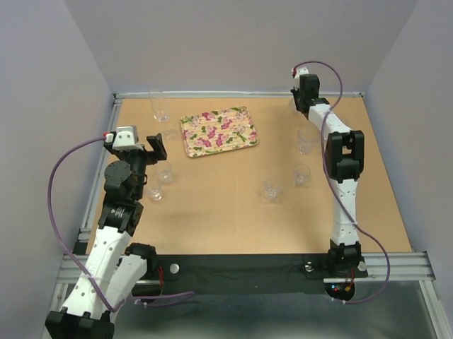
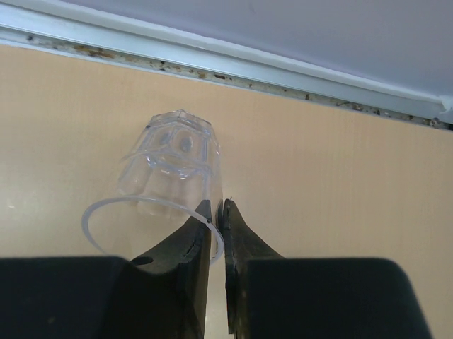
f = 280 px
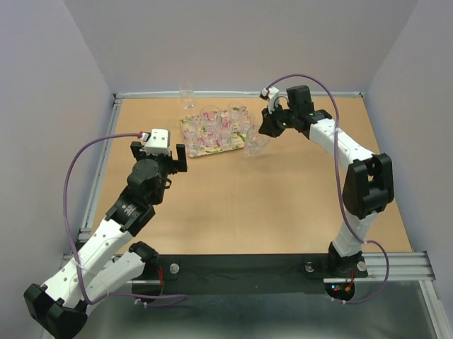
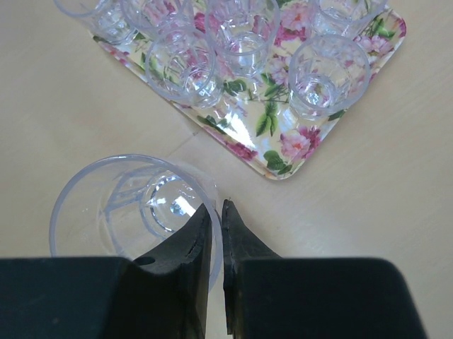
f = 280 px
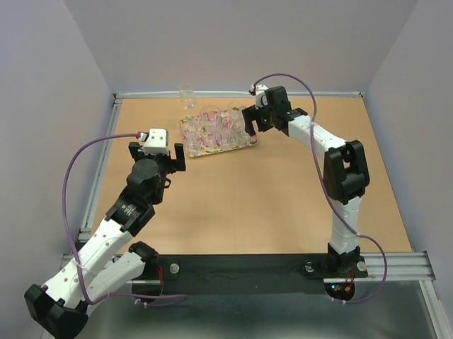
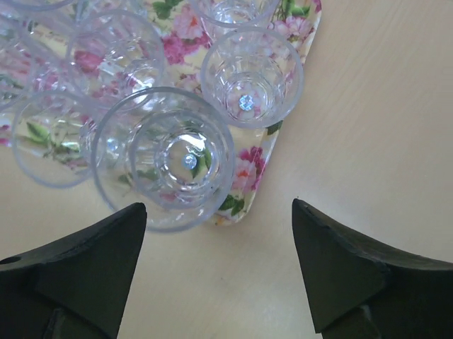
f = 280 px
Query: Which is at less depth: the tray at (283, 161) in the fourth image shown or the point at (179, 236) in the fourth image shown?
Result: point at (179, 236) in the fourth image shown
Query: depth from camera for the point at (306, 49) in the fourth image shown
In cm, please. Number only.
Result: 30
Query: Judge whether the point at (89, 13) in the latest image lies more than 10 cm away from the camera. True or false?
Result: true
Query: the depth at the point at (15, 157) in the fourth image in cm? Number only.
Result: 34
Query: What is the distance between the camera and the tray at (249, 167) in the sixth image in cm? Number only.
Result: 24
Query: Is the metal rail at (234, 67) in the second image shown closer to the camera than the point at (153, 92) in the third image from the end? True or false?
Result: true
